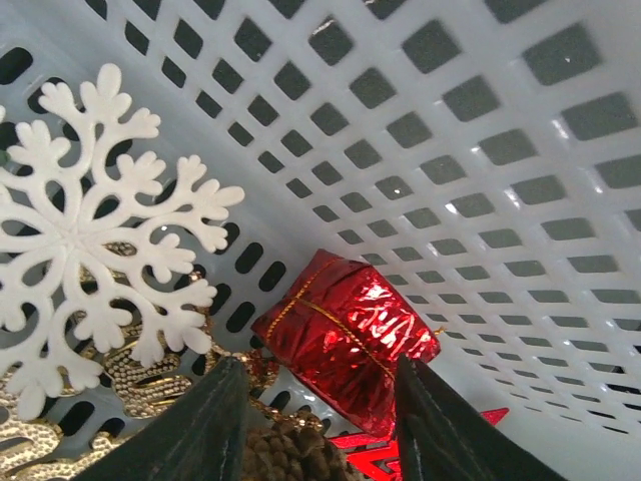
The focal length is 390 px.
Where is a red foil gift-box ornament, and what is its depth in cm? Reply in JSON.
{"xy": [342, 328], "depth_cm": 9.2}
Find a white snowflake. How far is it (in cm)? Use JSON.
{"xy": [72, 239], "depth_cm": 9.8}
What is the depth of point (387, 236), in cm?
10.4
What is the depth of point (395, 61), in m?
0.061
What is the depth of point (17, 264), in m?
0.094
